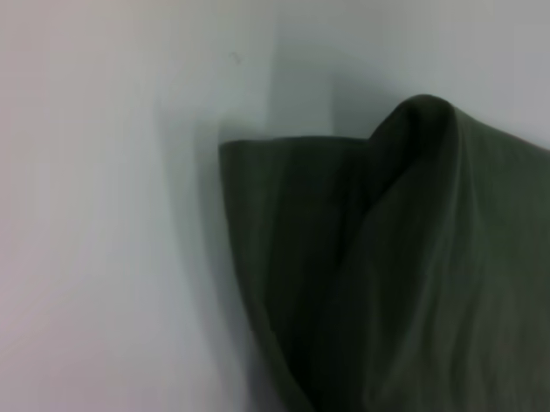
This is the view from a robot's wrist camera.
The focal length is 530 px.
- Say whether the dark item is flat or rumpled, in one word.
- Rumpled
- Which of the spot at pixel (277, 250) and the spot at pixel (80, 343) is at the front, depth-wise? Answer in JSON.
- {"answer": "spot at pixel (80, 343)"}
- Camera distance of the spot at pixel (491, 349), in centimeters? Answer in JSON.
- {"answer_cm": 24.3}
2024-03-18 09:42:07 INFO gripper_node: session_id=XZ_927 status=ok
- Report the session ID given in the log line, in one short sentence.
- The session ID is XZ_927.
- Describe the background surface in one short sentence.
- It is a plain, pale whitish surface with a slight pinkish tint on the left.
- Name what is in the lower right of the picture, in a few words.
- a dark green piece of fabric
